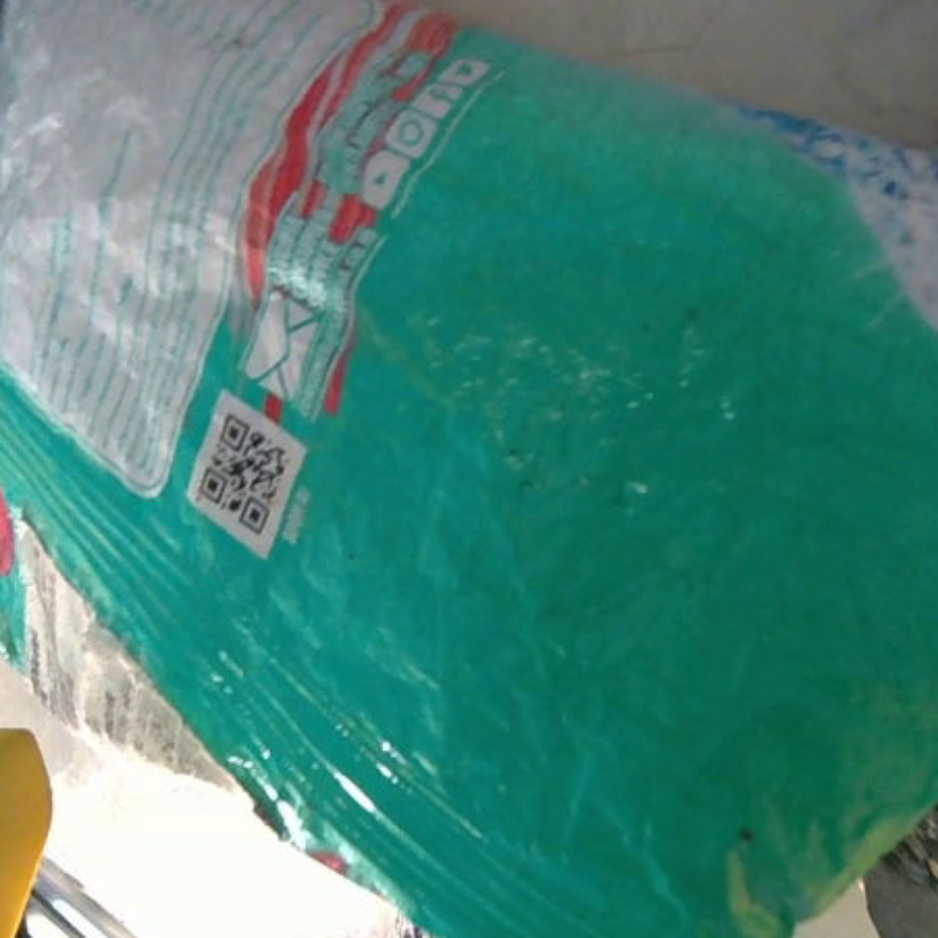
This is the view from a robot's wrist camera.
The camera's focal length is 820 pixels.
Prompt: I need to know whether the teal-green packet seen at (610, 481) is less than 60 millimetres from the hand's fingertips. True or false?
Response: true

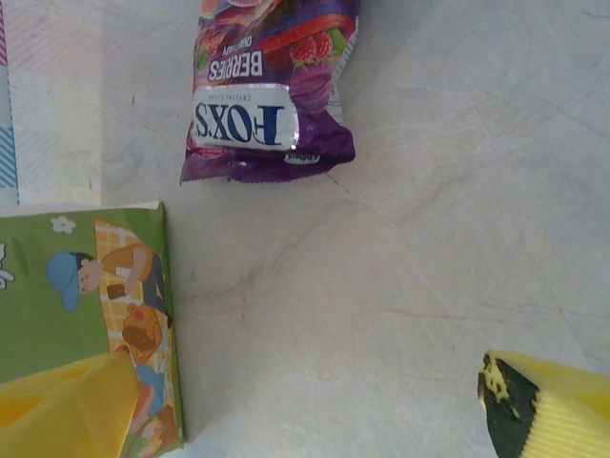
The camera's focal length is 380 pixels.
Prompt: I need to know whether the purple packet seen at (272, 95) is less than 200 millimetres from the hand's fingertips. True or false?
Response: true

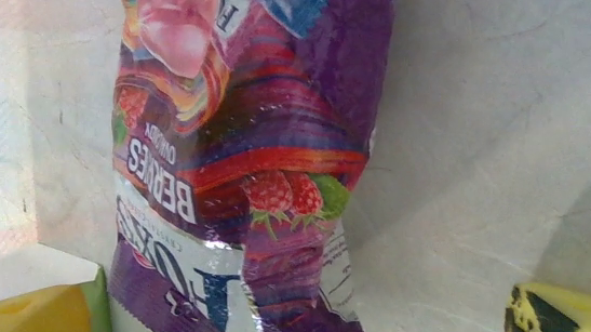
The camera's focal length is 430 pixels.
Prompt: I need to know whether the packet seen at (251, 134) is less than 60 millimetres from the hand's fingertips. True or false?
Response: true

